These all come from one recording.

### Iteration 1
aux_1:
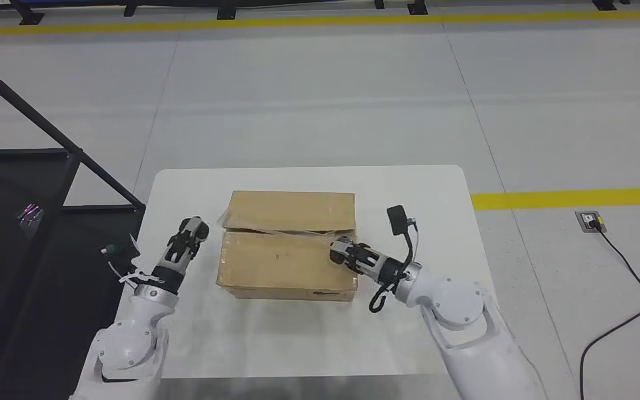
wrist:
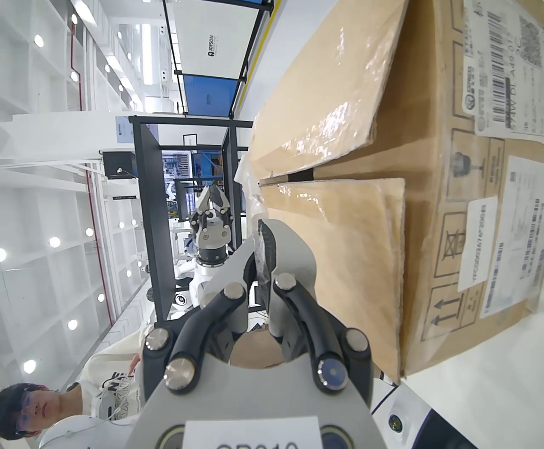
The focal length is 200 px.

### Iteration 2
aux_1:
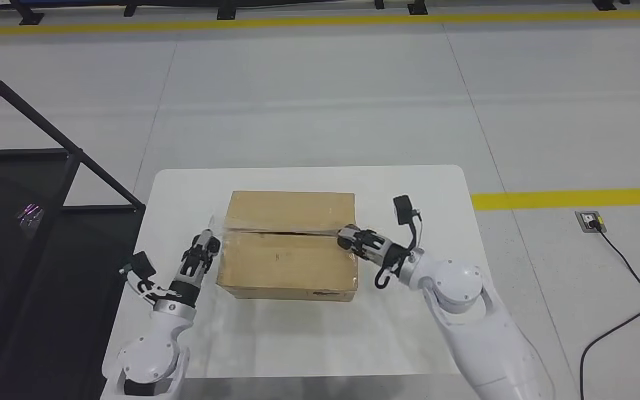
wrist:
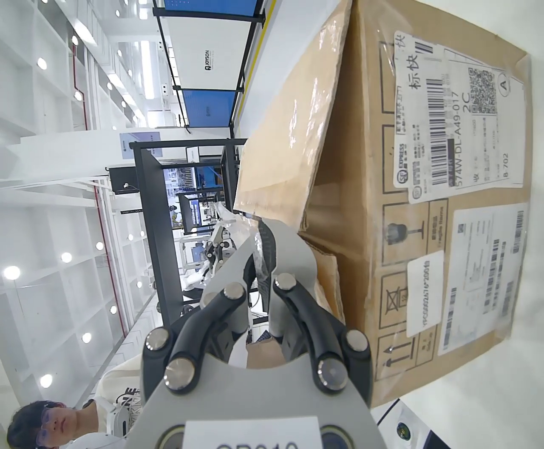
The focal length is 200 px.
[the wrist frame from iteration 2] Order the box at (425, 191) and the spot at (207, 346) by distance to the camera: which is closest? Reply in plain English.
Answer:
Should be the spot at (207, 346).
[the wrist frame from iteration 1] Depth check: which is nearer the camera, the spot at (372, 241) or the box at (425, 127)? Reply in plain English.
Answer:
I'd say the box at (425, 127).
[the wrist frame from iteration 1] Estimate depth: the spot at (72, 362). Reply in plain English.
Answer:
That's 3382 mm.
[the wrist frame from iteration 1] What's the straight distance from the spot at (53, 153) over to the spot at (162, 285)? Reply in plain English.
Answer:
About 3680 mm apart.
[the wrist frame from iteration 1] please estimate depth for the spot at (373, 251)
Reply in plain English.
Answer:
I'd say 115 mm.
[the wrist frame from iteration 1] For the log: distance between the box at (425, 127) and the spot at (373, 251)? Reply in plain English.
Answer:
Close to 67 mm.
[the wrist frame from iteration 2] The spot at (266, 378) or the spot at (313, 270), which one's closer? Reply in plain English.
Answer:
Should be the spot at (266, 378).
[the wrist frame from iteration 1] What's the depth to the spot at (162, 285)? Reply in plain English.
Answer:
The depth is 774 mm.
